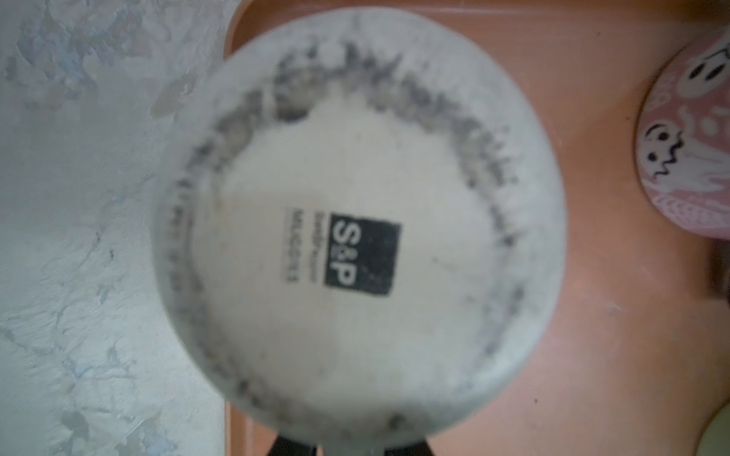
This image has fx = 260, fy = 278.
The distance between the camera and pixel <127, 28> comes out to 5 inches.
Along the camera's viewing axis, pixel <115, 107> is 5 inches out.
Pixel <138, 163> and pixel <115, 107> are 1 inch apart.
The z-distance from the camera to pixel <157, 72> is 5 inches.
